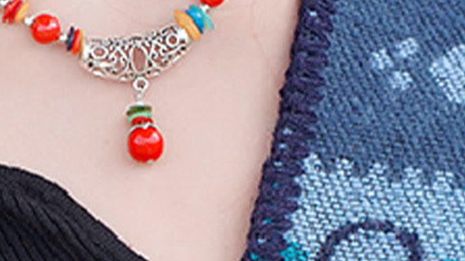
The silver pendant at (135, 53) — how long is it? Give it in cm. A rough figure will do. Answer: roughly 5 cm
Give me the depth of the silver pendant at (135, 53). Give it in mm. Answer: roughly 793 mm
